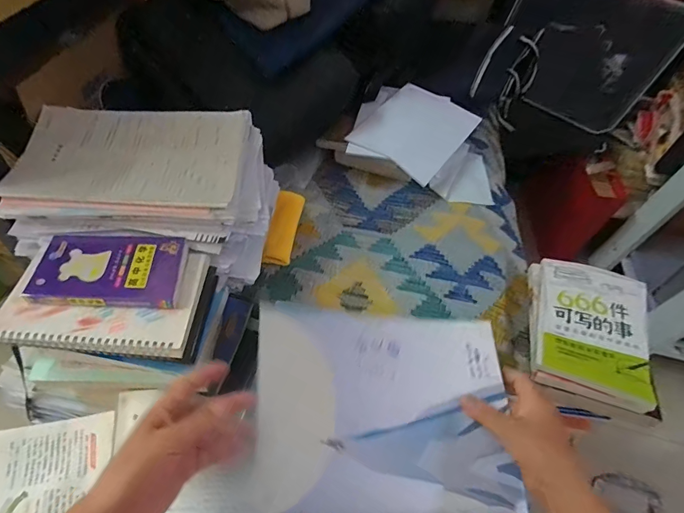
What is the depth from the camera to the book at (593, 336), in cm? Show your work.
Opposite edges: (594, 266), (595, 400)
Real size parallel to the image plane ≈ 19.2 cm
Size in the image = √((595 − 594)² + (400 − 266)²) = 134 px
Focal length ≈ 380 px
Distance from the camera = focal length × real size / size in the image = 380 × 19.2 / 134 = 54.4 cm
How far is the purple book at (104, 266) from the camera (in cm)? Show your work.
Opposite edges: (35, 268), (182, 272)
Real size parallel to the image plane ≈ 17.4 cm
Size in the image = √((182 − 35)² + (272 − 268)²) = 147 px
Distance from the camera = focal length × real size / size in the image = 380 × 17.4 / 147 = 45.0 cm
